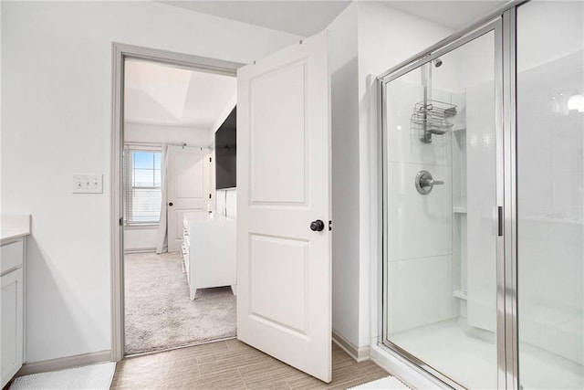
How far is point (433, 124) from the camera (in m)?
1.962
